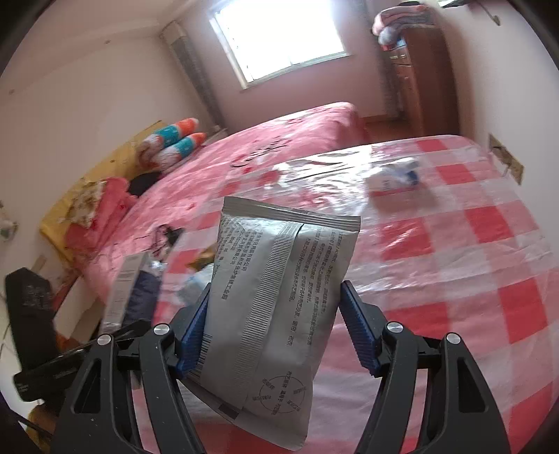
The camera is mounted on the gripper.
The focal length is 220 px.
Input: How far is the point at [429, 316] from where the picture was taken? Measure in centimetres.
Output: ~13.5 centimetres
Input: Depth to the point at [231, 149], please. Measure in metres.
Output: ~1.323 metres
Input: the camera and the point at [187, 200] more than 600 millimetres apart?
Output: yes
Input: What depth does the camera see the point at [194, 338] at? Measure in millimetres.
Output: ~78 millimetres
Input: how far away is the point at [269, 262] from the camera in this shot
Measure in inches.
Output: ~4.2 inches
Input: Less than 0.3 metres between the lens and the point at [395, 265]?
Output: yes
